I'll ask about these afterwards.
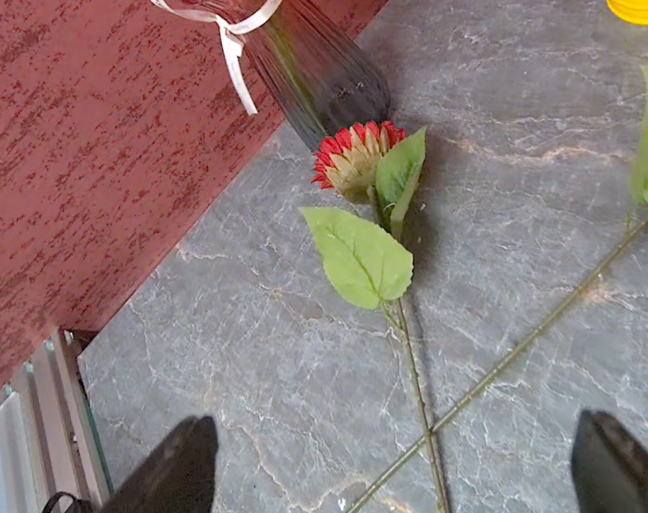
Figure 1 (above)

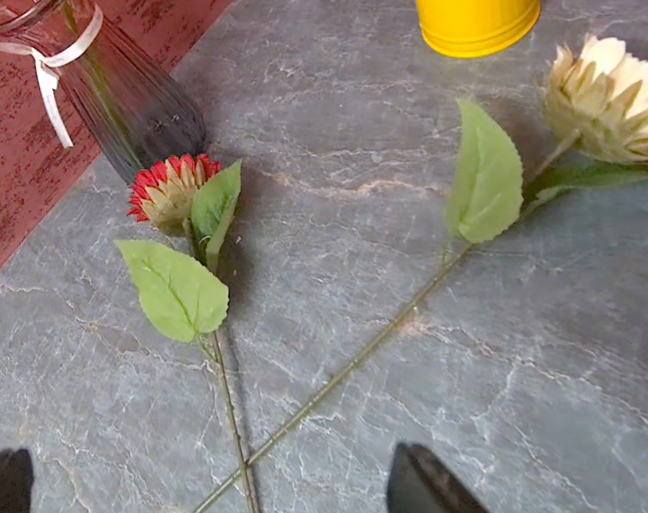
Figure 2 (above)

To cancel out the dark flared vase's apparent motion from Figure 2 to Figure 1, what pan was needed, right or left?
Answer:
right
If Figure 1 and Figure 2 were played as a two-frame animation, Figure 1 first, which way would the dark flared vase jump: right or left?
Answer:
left
